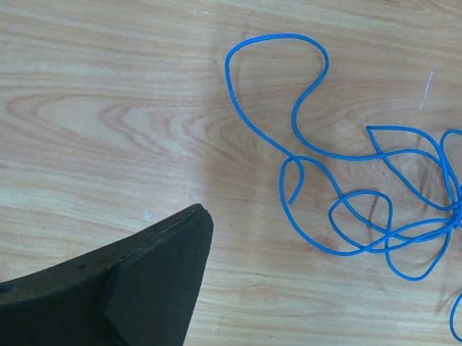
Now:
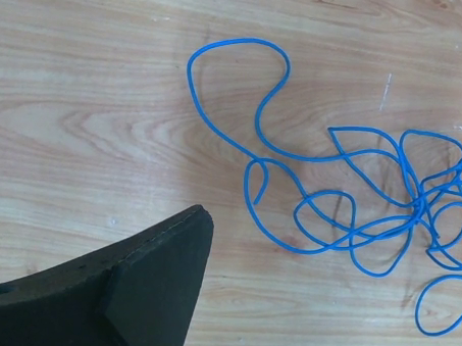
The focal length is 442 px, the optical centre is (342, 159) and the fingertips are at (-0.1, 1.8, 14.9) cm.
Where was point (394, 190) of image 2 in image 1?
[432, 192]
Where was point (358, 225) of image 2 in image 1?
[395, 226]
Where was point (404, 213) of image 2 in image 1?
[442, 216]
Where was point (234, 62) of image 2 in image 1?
[271, 58]
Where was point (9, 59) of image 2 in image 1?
[54, 53]
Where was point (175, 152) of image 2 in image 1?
[211, 148]
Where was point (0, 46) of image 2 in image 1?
[45, 40]
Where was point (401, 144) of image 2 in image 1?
[441, 144]
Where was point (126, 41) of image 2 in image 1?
[165, 35]
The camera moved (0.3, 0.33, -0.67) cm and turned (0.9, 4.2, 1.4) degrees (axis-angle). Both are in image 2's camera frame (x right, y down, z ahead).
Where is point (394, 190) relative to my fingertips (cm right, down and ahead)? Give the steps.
In image 1: (432, 192)
Lens distortion: small
Corrected for the turn = (432, 192) rotated by (-0.9, -4.2, -1.4) degrees = (400, 197)
Shift in y = 197 - 190 = 7 px, too small to triangulate
Depth by eye ≈ 26.5 cm
Right of the camera = (x - centre x) · depth / focal length = (394 - 342) · 26.5 / 442 = 3.1 cm
Down from the camera = (y - centre y) · depth / focal length = (190 - 159) · 26.5 / 442 = 1.9 cm
Offset = (right, down, depth) - fingertips = (3.1, 1.9, 26.5) - (-0.1, 1.8, 14.9) = (3.2, 0.1, 11.6) cm
Is that point where the fingertips would close? no
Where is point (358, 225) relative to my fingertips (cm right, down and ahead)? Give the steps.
In image 1: (395, 226)
Lens distortion: small
Corrected for the turn = (395, 226) rotated by (-0.9, -4.2, -1.4) degrees = (364, 232)
Shift in y = 232 - 225 = 7 px, too small to triangulate
Depth by eye ≈ 26.1 cm
Right of the camera = (x - centre x) · depth / focal length = (358 - 342) · 26.1 / 442 = 0.9 cm
Down from the camera = (y - centre y) · depth / focal length = (225 - 159) · 26.1 / 442 = 3.9 cm
Offset = (right, down, depth) - fingertips = (0.9, 3.9, 26.1) - (-0.1, 1.8, 14.9) = (1.0, 2.1, 11.2) cm
Is that point where the fingertips would close? no
